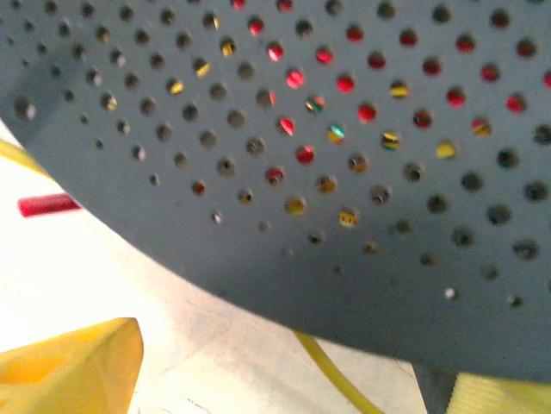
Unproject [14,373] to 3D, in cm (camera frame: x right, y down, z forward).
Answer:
(-5.3, 3.4, 6.9)

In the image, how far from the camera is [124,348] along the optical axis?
85 millimetres

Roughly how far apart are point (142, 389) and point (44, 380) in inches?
2.34

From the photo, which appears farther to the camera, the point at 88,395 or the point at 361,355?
the point at 361,355

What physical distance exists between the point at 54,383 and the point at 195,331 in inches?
2.08

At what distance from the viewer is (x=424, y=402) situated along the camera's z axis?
0.087 metres

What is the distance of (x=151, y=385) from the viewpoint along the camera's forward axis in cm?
11.2

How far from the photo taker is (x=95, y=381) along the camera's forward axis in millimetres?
72

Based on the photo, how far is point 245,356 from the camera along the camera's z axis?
10.7cm

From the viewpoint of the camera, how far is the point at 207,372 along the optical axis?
0.357 ft

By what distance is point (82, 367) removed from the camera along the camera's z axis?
0.067 m

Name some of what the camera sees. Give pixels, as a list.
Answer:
- yellow strand [331,373]

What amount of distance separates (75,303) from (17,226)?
0.038m

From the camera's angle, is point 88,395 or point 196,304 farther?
point 196,304

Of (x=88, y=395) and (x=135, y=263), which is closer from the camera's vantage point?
(x=88, y=395)

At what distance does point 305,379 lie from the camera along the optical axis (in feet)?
0.339

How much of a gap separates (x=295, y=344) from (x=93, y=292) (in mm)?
73

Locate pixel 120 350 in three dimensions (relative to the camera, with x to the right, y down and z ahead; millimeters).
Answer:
(-37, 35, 83)
